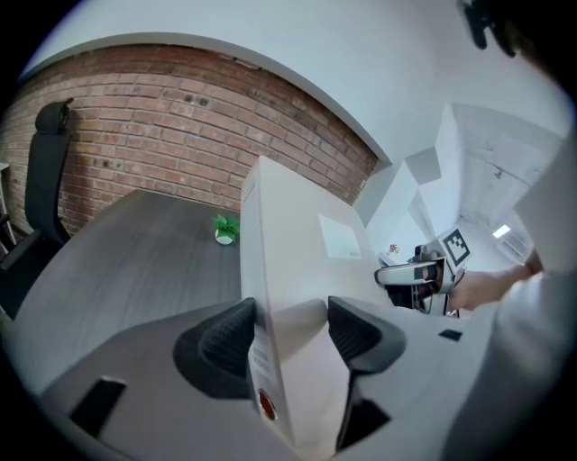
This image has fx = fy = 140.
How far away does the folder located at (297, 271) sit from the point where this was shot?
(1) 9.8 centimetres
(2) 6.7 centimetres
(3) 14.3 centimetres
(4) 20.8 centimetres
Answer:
1
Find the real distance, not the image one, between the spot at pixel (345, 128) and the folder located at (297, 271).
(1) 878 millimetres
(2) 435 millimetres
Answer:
1
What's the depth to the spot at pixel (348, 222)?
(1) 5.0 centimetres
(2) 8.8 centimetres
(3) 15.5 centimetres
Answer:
3
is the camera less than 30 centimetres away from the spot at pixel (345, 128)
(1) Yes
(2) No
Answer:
2
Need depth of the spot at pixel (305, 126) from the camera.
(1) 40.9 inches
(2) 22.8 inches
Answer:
2
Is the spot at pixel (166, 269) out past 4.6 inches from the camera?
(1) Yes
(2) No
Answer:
1
